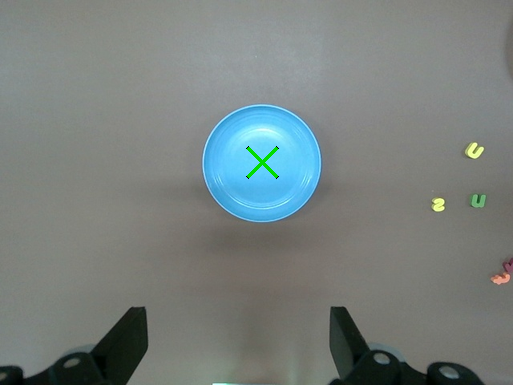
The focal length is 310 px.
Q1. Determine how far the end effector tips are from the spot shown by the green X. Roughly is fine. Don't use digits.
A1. thirty-nine centimetres

